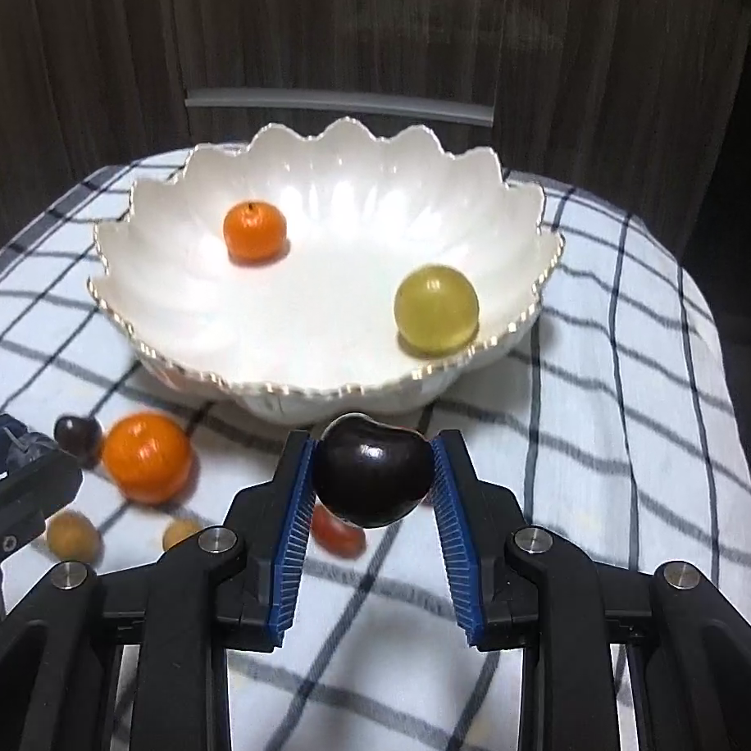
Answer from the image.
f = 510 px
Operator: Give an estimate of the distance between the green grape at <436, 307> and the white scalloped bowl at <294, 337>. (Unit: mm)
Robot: My estimate is 90 mm.
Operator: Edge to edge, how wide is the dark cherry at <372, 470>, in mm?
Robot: I'd estimate 28 mm.
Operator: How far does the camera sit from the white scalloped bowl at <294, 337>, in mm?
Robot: 300 mm, roughly.
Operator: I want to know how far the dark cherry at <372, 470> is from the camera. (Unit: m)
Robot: Estimated at 0.108 m.
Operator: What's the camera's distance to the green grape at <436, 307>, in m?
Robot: I'd say 0.264 m.
